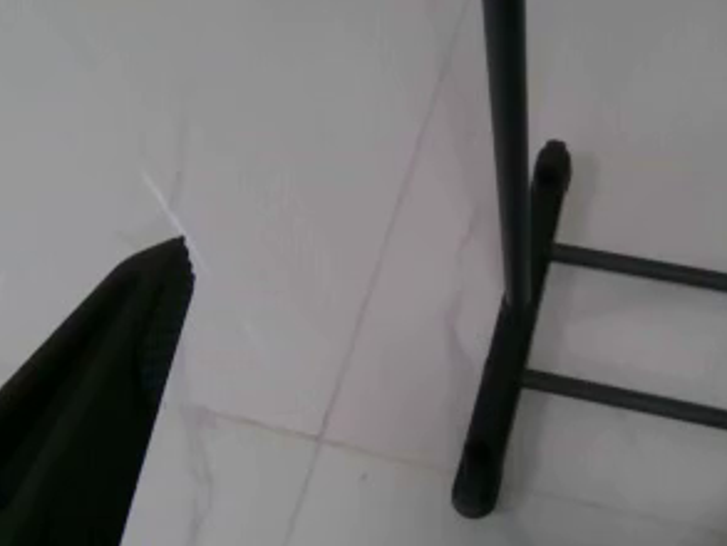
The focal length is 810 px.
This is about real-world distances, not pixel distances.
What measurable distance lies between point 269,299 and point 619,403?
1.224ft

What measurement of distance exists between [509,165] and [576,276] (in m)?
0.28

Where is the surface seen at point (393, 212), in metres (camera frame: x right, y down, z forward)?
(0.035, -0.068, 0.892)

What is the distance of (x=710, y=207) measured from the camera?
0.83 m

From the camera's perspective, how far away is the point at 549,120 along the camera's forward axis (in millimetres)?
913

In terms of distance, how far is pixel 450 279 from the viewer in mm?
841

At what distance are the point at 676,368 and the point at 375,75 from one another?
49.8cm

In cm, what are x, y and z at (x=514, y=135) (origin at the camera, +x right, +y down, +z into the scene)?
(10.4, -9.4, 54.4)

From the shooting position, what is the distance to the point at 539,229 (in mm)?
830

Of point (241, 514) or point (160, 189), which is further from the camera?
point (160, 189)

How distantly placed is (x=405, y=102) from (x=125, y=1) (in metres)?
0.43

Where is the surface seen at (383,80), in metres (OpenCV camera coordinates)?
(0.027, -0.235, 0.985)

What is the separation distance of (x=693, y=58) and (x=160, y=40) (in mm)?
670

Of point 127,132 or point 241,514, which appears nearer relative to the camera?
point 241,514

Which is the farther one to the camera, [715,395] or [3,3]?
[3,3]

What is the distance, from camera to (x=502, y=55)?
484mm

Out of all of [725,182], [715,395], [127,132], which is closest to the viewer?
[715,395]

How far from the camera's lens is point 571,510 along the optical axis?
27.94 inches

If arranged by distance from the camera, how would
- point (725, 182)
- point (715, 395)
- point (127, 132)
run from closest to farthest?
point (715, 395), point (725, 182), point (127, 132)

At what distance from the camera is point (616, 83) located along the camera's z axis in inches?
36.46

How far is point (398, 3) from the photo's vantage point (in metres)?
1.04

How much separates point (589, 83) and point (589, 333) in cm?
32.3

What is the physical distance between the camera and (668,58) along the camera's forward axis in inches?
36.65
